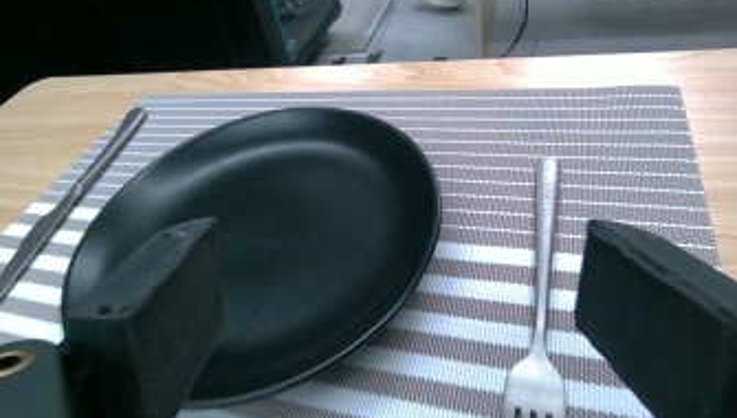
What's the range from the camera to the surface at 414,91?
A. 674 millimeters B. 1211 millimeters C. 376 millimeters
C
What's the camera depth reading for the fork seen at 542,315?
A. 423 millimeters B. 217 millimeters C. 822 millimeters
B
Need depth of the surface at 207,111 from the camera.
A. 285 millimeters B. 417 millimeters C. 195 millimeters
B
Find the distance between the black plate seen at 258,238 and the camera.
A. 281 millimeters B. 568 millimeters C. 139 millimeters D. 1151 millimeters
A
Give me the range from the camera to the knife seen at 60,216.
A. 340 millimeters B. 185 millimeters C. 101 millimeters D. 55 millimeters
A
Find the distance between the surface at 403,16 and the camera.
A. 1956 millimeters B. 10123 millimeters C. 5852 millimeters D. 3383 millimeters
A
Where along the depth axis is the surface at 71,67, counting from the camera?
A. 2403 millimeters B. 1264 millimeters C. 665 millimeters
B
